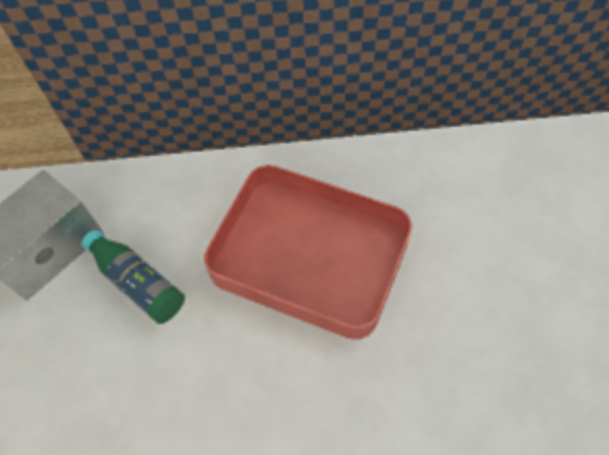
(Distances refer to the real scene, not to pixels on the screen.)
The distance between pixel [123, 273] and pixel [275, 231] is 8.3 inches.
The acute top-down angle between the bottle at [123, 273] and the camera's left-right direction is 41 degrees.
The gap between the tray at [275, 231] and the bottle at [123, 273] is 1.6 inches.
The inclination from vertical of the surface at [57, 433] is 90 degrees.
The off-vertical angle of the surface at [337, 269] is 90 degrees.
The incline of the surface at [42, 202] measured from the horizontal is 0 degrees.
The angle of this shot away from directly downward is 30 degrees.
